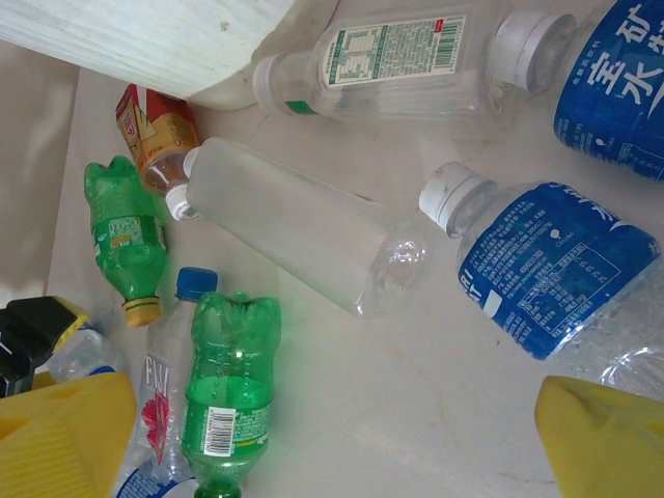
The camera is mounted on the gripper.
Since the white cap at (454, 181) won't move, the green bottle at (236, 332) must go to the right in the image to meet it.
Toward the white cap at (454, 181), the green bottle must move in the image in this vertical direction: up.
